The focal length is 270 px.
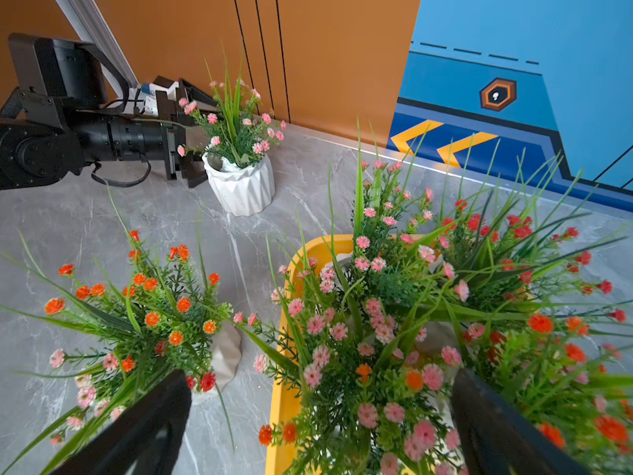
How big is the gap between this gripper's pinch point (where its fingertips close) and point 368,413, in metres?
0.069

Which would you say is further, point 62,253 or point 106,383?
point 62,253

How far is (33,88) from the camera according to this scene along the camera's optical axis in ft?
0.933

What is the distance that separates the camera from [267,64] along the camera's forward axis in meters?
0.479

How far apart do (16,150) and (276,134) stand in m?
0.249

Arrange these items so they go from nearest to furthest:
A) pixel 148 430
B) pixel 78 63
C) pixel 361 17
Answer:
1. pixel 148 430
2. pixel 78 63
3. pixel 361 17

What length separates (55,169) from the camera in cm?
29.1

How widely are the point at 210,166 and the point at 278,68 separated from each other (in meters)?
0.238

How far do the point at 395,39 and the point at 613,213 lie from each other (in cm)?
41.4

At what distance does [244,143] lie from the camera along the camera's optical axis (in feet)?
1.034

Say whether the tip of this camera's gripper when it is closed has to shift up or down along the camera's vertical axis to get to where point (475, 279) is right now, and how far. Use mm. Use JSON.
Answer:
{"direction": "up", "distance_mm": 19}

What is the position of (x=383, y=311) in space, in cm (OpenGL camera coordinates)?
(4.5, -4.6, -17.8)

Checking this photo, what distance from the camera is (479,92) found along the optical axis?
0.387 m

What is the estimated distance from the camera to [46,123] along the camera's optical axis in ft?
0.968

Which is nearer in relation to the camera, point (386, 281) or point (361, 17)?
point (386, 281)

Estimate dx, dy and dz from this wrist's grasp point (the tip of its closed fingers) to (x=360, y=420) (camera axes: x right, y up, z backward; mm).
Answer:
(22, -45, -51)

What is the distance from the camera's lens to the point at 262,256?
1.237 feet

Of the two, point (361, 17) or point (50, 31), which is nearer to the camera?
point (361, 17)

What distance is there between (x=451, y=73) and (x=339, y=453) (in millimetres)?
449

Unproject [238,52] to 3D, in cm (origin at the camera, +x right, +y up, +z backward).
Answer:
(-14.2, 31.6, -48.2)

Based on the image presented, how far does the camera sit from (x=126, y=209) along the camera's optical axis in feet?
1.393

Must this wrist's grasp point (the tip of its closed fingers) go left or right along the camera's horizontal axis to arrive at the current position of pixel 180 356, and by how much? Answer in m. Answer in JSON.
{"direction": "left", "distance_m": 0.086}

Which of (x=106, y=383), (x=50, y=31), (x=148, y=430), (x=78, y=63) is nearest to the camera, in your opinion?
(x=148, y=430)

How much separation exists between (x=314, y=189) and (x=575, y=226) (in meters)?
0.395

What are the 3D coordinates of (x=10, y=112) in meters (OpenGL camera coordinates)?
(-0.333, 0.127, -0.291)

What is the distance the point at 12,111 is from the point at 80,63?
0.088 metres

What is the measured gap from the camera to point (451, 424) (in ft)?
0.486
